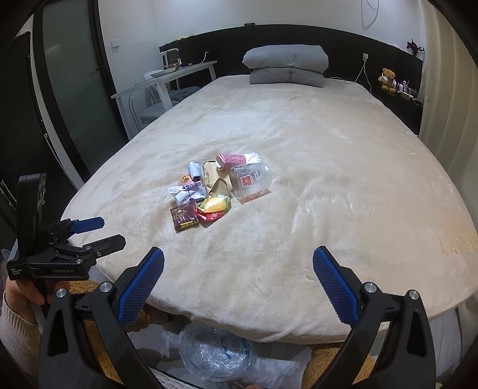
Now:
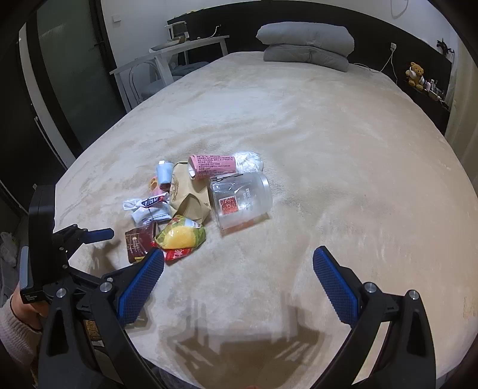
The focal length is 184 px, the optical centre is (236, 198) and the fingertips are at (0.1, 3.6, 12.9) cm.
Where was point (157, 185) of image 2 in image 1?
[190, 178]
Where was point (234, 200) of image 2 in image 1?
[249, 177]
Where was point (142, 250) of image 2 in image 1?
[186, 218]
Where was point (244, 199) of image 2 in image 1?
[255, 177]
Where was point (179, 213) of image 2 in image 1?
[212, 191]
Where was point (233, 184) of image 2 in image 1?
[247, 169]
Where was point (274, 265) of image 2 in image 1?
[279, 215]
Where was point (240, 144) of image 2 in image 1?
[244, 150]
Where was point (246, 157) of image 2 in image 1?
[251, 156]
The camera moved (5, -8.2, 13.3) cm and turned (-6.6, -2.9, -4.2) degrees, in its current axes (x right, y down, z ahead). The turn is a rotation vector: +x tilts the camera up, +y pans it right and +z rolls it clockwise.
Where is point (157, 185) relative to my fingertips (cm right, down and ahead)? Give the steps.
Same point in image 1: (190, 178)
Lens distortion: too large to triangulate
Depth by eye ≈ 29.6 cm
Right of the camera ≈ -13.6 cm
Down from the camera ≈ -2.3 cm
From the fingertips = (right, down, depth) − fingertips = (-13.6, -2.3, 29.6) − (0.1, 3.6, 12.9) = (-13.7, -5.9, 16.7) cm
Would closing now pinch that exact spot? no
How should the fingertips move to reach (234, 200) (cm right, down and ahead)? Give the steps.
Same point in image 1: (249, 177)
Lens distortion: small
Without the rotation = (249, 177) rotated by (6.6, 2.9, 4.2) degrees = (261, 156)
Disparity in y = 156 − 200 = -44 px
Pixels from centre = 156 − 198 = -42 px
Depth = (focal length × move down − pixels from centre × move ahead) ÷ disparity = (184 × (-8.2) − (-42) × 13.3) ÷ (-44) = (-1508.8 − (-558.6)) ÷ (-44) = -950.2 ÷ (-44) = 21.6 cm
Right of the camera = (x − centre x) × depth ÷ focal length = (234 − 236) × 21.6 ÷ 184 = -0.2 cm
Down from the camera = (y − centre y) × depth ÷ focal length = (200 − 198) × 21.6 ÷ 184 = 0.2 cm
From the fingertips = (right, down, depth) − fingertips = (-0.2, 0.2, 21.6) − (0.1, 3.6, 12.9) = (-0.3, -3.4, 8.7) cm
Would closing now pinch that exact spot? no
